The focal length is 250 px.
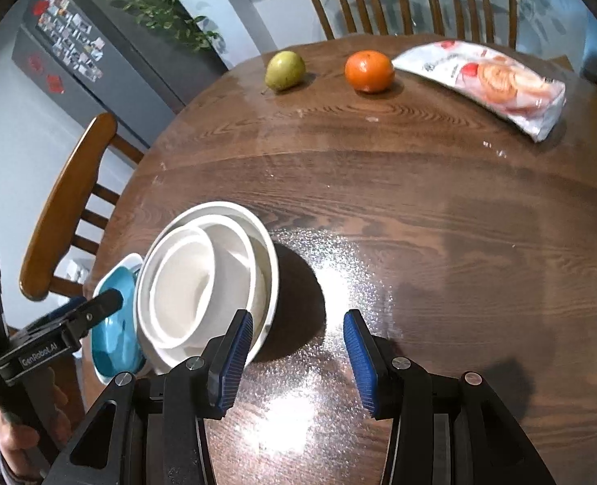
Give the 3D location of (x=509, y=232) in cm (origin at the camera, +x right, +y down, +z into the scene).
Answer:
(17.2, -1.0, 15.2)

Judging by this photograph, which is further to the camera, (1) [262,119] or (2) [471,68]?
(1) [262,119]

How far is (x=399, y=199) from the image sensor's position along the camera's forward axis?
19.9 cm

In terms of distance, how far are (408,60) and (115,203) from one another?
25.41 inches

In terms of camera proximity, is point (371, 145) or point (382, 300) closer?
point (382, 300)

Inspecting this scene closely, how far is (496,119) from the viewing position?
0.630 feet

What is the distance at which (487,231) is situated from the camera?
0.526ft

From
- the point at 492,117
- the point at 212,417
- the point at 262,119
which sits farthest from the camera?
the point at 262,119

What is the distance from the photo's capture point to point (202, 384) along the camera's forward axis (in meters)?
0.070

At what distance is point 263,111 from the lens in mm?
323

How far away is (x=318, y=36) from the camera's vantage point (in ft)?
3.203

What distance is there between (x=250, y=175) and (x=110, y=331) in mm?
275

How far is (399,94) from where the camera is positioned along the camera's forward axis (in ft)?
0.823

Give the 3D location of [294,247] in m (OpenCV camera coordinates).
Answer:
(-0.004, 0.004, 0.216)

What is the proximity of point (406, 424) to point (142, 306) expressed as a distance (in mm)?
190

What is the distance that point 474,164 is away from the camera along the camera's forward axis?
0.185 m

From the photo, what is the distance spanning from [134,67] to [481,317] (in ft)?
4.091

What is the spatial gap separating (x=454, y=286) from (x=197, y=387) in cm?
17.2

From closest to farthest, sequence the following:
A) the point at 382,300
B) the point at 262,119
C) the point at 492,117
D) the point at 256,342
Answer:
1. the point at 256,342
2. the point at 382,300
3. the point at 492,117
4. the point at 262,119

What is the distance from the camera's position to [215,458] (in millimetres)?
156

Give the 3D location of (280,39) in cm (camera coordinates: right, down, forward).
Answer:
(-9.9, -110.9, 103.7)

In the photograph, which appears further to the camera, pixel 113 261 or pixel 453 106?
pixel 113 261

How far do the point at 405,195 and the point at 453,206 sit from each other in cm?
4.4
